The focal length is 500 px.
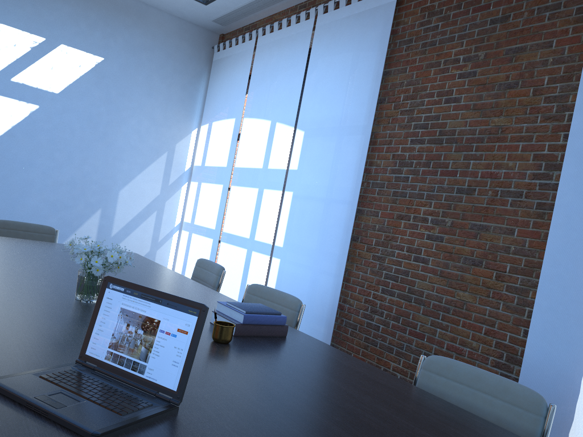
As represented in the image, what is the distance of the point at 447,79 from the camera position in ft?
13.6

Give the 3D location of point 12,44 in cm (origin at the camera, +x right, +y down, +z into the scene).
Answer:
(-345, -240, 624)

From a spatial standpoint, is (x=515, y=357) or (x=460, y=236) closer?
(x=515, y=357)

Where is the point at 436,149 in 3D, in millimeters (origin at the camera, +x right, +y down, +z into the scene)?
(1196, -734, 4148)

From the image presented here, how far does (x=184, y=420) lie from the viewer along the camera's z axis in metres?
1.27

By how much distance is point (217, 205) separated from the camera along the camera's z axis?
694 cm

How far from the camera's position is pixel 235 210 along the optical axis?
6.52 metres

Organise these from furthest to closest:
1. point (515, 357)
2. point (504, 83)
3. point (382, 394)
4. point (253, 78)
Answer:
point (253, 78)
point (504, 83)
point (515, 357)
point (382, 394)

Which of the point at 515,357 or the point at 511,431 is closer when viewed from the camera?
the point at 511,431

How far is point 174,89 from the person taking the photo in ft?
24.6

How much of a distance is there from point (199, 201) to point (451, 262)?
4.42 m

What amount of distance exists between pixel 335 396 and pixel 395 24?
4.05 meters

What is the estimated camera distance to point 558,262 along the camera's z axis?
317 cm

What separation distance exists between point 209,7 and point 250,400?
21.2 ft

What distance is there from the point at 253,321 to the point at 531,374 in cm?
201

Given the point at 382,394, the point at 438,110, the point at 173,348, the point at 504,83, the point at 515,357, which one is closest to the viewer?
the point at 173,348

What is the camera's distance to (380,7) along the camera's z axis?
15.8 ft

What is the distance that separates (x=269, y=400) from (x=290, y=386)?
0.18 metres

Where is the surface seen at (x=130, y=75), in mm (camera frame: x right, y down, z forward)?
(-2265, -2301, 7106)

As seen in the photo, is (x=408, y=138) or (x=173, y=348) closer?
(x=173, y=348)

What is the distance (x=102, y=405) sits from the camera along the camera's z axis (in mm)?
1219

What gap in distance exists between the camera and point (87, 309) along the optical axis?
7.27 ft

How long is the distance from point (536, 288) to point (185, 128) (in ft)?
18.9
